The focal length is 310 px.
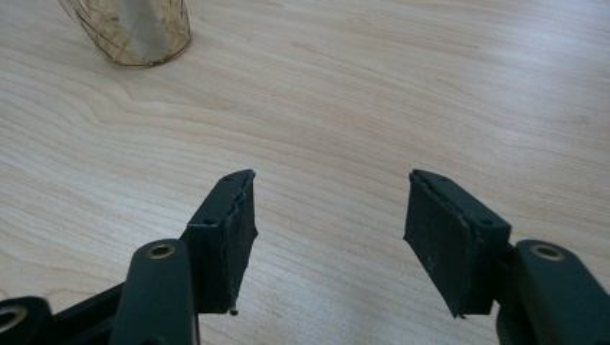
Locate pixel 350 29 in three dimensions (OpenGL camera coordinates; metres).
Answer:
(0.040, 0.123, -0.268)

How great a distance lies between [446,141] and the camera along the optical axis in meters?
0.193

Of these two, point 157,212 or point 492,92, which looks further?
point 492,92

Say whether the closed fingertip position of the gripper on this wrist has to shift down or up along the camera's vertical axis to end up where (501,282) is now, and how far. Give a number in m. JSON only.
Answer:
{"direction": "down", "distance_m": 0.018}

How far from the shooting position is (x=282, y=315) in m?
0.132

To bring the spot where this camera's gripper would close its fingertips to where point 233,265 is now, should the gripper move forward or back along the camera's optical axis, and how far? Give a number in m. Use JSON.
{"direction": "back", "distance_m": 0.035}

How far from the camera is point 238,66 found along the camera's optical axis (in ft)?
0.768

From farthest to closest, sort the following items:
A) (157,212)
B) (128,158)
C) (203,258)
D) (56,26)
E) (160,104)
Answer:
(56,26), (160,104), (128,158), (157,212), (203,258)

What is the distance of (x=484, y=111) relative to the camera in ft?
0.688

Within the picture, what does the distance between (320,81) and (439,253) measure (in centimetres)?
16.9

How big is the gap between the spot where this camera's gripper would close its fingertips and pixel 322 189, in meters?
0.058

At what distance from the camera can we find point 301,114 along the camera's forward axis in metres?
0.205

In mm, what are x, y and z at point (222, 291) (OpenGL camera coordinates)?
(-19, -28, -73)

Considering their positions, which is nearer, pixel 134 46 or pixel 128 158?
pixel 128 158

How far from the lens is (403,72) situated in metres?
0.233

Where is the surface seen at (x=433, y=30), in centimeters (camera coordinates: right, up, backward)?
(11.2, 12.3, -26.9)

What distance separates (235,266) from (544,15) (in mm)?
361

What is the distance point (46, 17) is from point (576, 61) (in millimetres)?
444

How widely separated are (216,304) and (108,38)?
0.722ft

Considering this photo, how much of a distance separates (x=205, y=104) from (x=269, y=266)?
121mm

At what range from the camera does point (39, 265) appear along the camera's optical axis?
0.143 metres

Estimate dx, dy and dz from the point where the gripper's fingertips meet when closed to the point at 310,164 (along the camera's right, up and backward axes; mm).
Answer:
(-6, 11, -68)

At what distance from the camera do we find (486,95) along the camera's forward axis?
0.219 m

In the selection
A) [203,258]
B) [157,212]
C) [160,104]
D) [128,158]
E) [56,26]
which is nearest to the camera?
[203,258]

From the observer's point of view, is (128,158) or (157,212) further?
(128,158)

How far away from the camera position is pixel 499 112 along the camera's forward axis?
209 millimetres

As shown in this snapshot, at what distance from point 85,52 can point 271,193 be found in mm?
200
